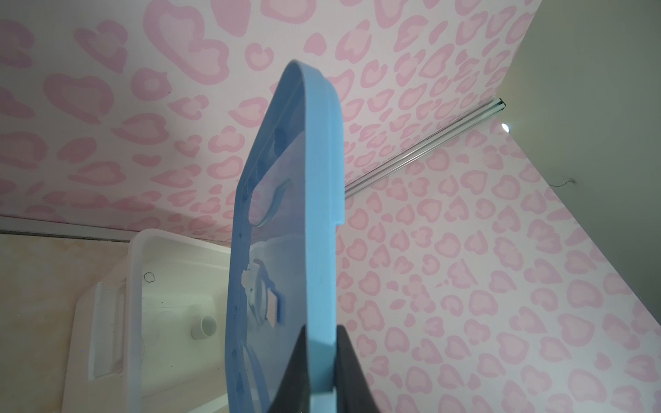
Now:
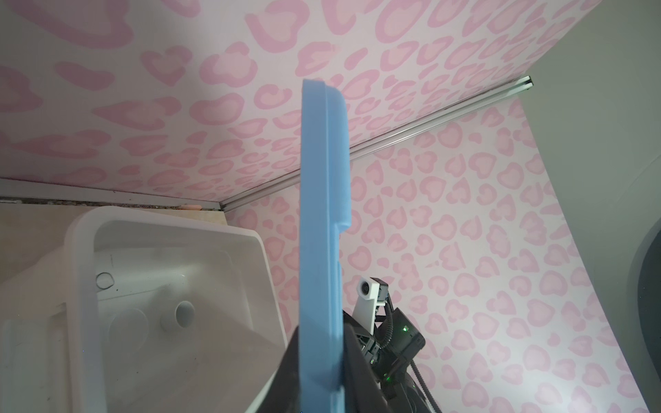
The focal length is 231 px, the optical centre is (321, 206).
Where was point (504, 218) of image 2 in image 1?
[509, 229]
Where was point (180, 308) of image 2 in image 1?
[205, 319]
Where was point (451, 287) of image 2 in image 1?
[466, 306]
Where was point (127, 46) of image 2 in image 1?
[166, 140]
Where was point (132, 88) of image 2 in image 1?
[171, 162]
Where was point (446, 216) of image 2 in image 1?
[448, 234]
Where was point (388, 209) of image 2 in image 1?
[390, 234]
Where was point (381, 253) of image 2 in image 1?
[390, 277]
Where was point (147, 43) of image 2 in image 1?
[177, 137]
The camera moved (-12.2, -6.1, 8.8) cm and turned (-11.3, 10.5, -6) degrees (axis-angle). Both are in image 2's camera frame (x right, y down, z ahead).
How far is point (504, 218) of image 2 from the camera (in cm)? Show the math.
Same point in image 1: (509, 229)
Lens distortion: small
Without the rotation = (509, 229) rotated by (11.3, -10.5, 6) degrees = (446, 198)
Disparity in x = 446 - 504 = -58 px
Pixels from centre = 446 - 321 = 125 px
Depth = (focal length * move right - pixels from centre * move ahead) / disparity = (231 * (-12.2) - 125 * 8.8) / (-58) = (-2818.2 - 1100) / (-58) = -3918.2 / (-58) = 67.6 cm
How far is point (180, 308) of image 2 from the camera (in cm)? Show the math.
Same point in image 1: (205, 319)
Lens distortion: small, but non-square pixels can throw off triangulation
Depth: about 40.0 cm
